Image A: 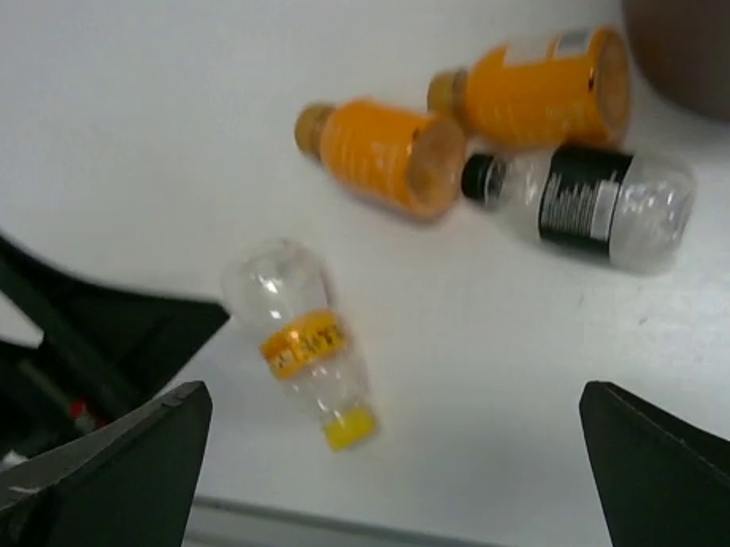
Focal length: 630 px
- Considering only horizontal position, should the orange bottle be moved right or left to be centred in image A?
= left
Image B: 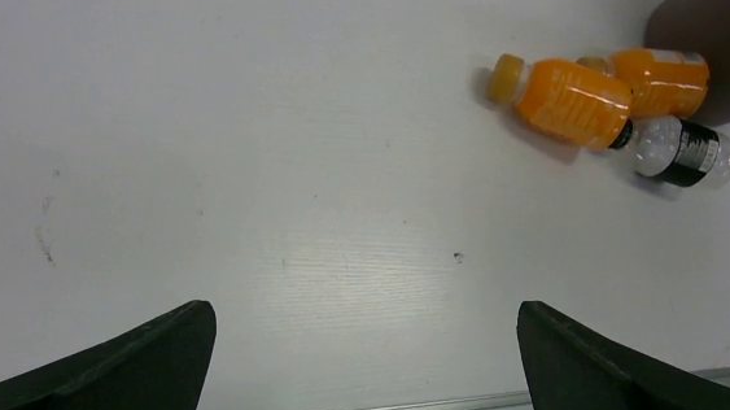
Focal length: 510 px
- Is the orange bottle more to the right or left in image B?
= right
